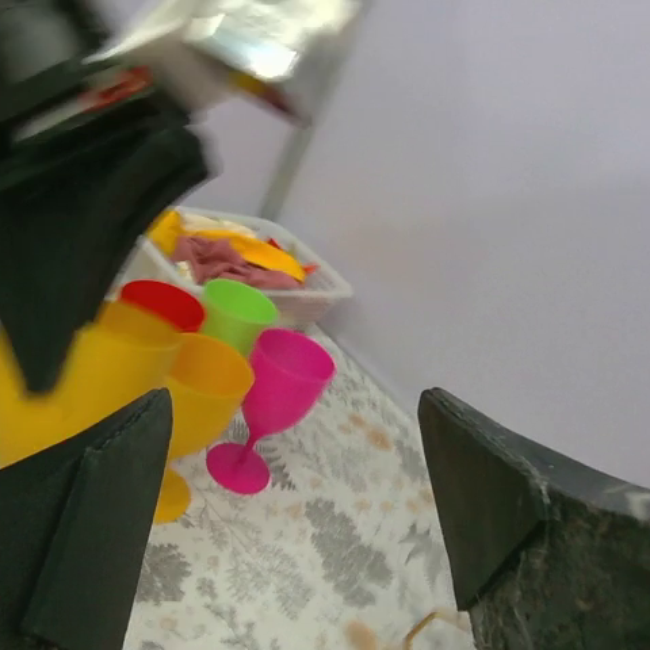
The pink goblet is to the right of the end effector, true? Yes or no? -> no
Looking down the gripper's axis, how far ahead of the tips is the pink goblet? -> About 18.8cm.
